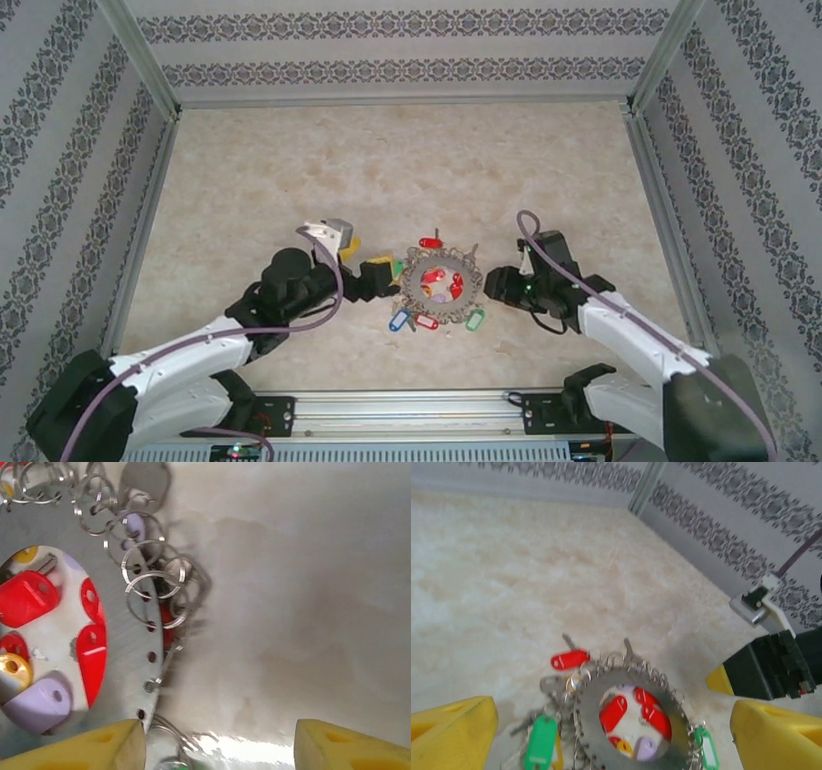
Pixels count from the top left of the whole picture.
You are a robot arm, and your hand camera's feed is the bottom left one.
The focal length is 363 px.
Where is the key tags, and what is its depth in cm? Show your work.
Position in the image: (20, 599)
Endpoints: (9, 578), (36, 618)
Size in pixels = sqrt((36 - 9)**2 + (618 - 578)**2) = 48 px
Real size ~ 2.2 cm
Depth = focal length * real size / size in pixels = 363 * 2.2 / 48 = 16.6 cm
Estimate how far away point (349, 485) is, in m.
0.109
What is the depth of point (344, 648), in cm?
11.2
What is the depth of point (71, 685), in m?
0.171
